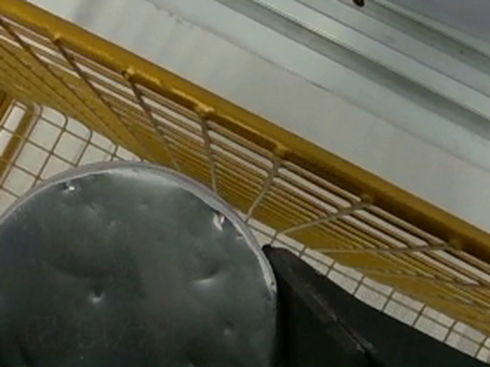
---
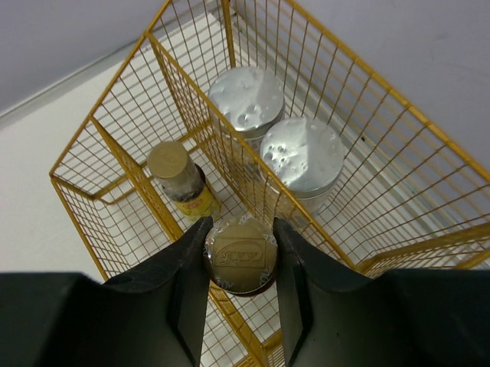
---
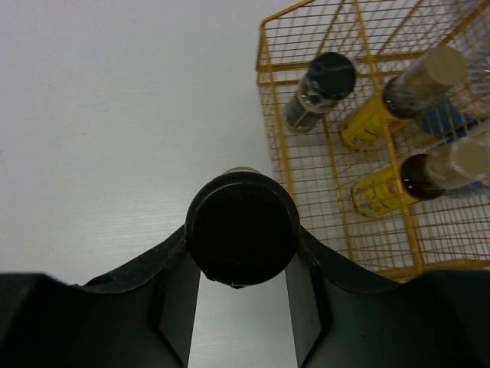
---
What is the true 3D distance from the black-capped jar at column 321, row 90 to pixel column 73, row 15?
~366 mm.

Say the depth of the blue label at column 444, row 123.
~263 mm.

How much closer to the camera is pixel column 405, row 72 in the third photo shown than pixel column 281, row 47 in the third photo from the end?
146 mm.

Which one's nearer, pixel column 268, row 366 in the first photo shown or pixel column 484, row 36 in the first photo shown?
Pixel column 268, row 366 in the first photo shown.

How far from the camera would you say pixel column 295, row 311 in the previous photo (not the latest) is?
~82 mm.

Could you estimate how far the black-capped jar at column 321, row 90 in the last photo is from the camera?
~234 mm.

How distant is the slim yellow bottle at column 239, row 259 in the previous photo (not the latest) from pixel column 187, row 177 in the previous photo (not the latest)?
~119 mm.

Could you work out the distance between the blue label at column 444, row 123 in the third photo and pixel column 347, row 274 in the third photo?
~251 mm.

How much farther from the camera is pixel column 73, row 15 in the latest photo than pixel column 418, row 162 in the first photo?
55 mm.

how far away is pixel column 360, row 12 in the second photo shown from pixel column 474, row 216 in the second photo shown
~278 mm.

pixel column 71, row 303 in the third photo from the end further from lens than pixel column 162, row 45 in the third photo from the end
No.

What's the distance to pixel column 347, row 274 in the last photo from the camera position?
~78 mm.

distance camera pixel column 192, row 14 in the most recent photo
~405 mm.

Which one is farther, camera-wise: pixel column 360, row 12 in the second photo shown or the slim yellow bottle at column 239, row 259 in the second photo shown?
Pixel column 360, row 12 in the second photo shown.

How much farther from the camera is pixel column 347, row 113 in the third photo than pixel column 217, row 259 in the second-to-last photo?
270 mm.

